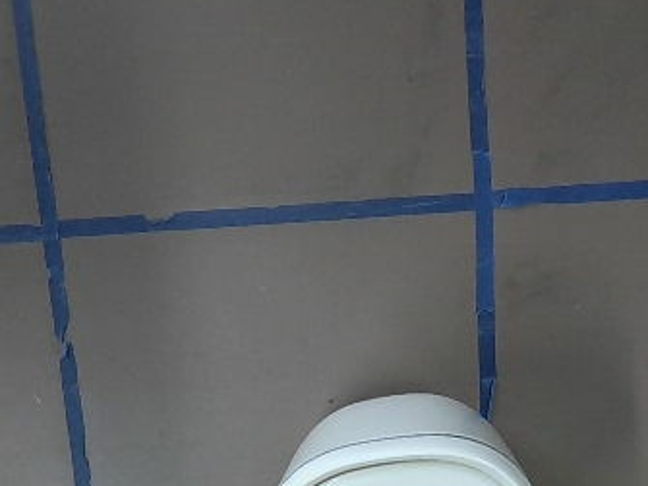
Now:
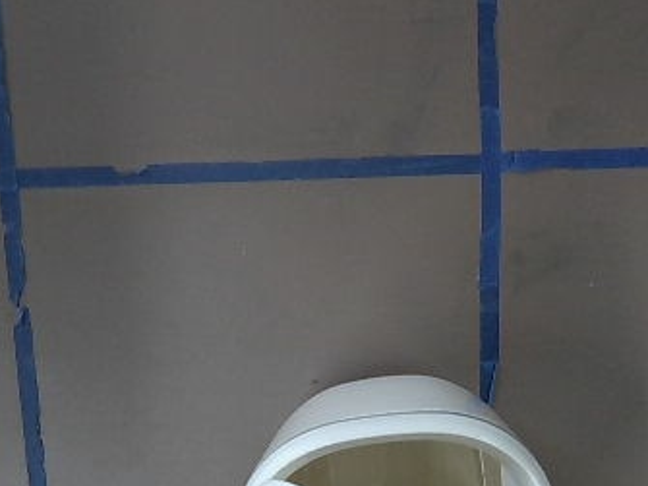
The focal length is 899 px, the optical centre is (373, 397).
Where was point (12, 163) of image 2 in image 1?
[54, 215]
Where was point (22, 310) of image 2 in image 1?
[66, 345]
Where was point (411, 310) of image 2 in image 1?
[415, 335]
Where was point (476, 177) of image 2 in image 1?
[470, 213]
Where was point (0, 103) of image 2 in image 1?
[42, 162]
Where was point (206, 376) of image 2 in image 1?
[232, 399]
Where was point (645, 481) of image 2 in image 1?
[633, 483]
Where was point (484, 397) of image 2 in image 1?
[483, 413]
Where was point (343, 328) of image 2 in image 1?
[354, 352]
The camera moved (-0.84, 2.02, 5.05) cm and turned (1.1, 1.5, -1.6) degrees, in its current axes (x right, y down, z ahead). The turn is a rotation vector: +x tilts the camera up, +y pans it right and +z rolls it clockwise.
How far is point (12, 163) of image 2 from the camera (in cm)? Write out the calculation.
In image 1: (54, 215)
Lens distortion: small
With the camera's turn undone = (54, 215) rotated by (-1.1, -1.5, 1.6) degrees = (34, 222)
Shift in y = 222 - 163 = 59 px
Pixels from centre = 222 - 397 = -175 px
Depth = (focal length × move down - pixels from centre × move ahead) / shift = (899 × 2.02 - (-175) × 5.05) / 59 = (1815.98 - (-883.75)) / 59 = 2699.73 / 59 = 45.8 cm
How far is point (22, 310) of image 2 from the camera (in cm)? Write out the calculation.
In image 1: (66, 345)
Lens distortion: small
With the camera's turn undone = (66, 345) rotated by (-1.1, -1.5, 1.6) degrees = (41, 353)
Shift in y = 353 - 310 = 43 px
Pixels from centre = 353 - 397 = -44 px
Depth = (focal length × move down - pixels from centre × move ahead) / shift = (899 × 2.02 - (-44) × 5.05) / 43 = (1815.98 - (-222.2)) / 43 = 2038.18 / 43 = 47.4 cm
